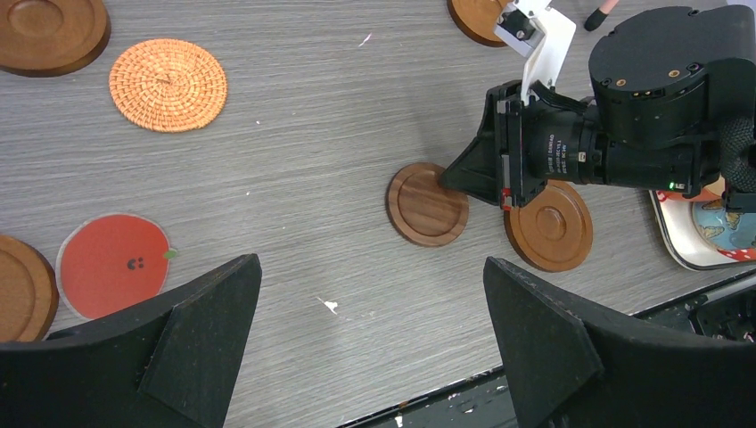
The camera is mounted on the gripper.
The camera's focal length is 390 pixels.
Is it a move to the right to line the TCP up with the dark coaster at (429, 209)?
Yes.

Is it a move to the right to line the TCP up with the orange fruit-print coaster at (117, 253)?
No.

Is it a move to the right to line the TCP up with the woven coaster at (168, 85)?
No.

